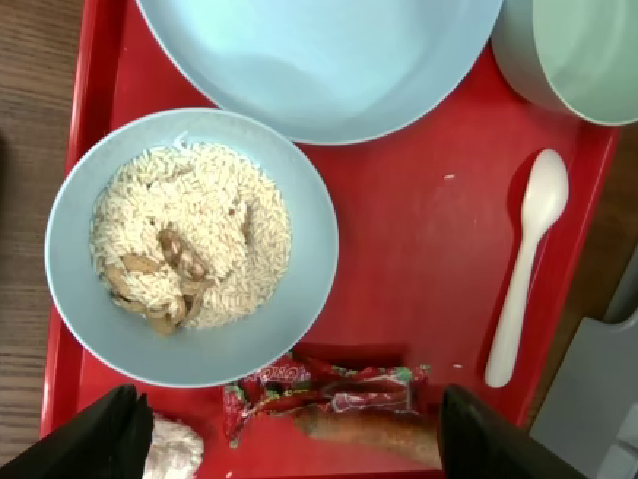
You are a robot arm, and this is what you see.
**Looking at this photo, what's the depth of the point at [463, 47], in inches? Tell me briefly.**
Measured from the camera, the point at [463, 47] is 9.6 in away.

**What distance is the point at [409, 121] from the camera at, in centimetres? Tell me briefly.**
The z-distance from the camera to the point at [409, 121] is 23.8 cm.

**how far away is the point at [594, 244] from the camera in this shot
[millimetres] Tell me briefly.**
The camera is separated from the point at [594, 244] by 336 mm.

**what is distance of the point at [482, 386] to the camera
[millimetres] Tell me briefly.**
The range from the camera to the point at [482, 386] is 329 mm.

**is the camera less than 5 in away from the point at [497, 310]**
no

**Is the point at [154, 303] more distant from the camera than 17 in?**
no

